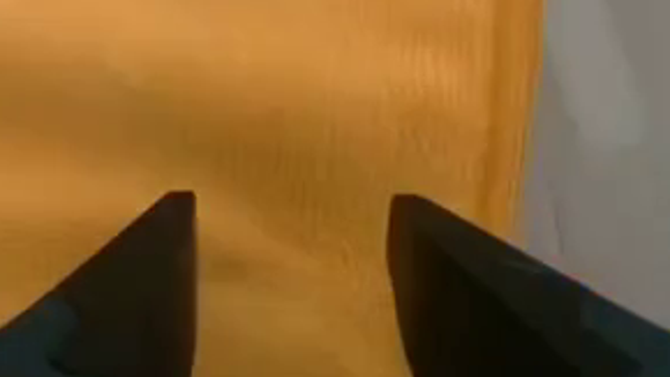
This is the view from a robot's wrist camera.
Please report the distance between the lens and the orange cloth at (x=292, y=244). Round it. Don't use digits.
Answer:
twelve centimetres
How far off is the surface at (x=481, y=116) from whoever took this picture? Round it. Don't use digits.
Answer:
thirteen centimetres
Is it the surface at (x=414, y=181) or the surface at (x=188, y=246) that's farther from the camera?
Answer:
the surface at (x=414, y=181)
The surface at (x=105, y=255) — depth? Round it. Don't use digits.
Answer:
nine centimetres
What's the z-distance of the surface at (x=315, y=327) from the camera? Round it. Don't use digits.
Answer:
twelve centimetres
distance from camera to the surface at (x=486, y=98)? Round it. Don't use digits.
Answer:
thirteen centimetres
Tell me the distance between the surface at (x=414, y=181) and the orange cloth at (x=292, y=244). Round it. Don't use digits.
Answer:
two centimetres
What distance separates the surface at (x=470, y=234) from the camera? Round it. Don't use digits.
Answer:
ten centimetres
